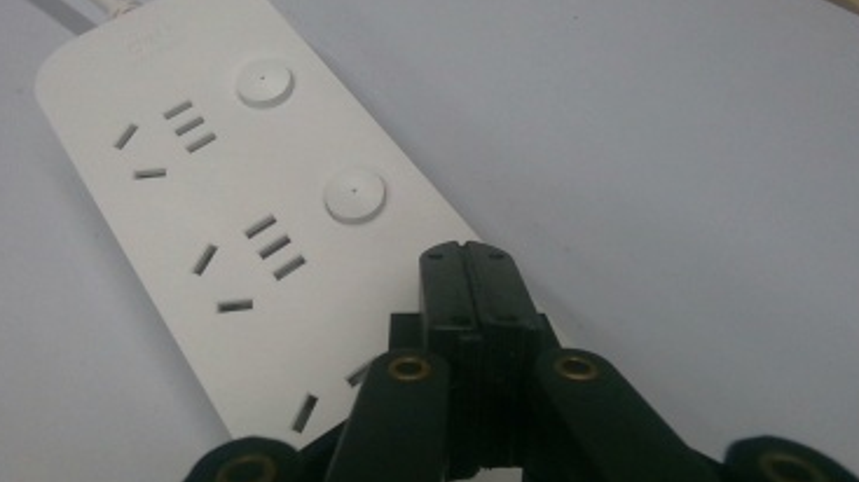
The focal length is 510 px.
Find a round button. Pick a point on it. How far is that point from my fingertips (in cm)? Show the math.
Where the fingertips would meet: pixel (446, 286), depth ~ 11.2 cm
Round button: pixel (356, 188), depth ~ 11.9 cm
Forward = object depth - fingertip depth = 11.9 - 11.2 = 0.7 cm
Right of the fingertips ~ -2.0 cm
Down from the fingertips ~ -2.3 cm
Distance = sqrt(forward**2 + right**2 + down**2) = sqrt(0.7**2 + (-2.0)**2 + (-2.3)**2) = 3.1 cm
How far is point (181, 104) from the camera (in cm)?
13.0
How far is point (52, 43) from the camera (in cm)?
17.9
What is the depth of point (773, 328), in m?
0.140
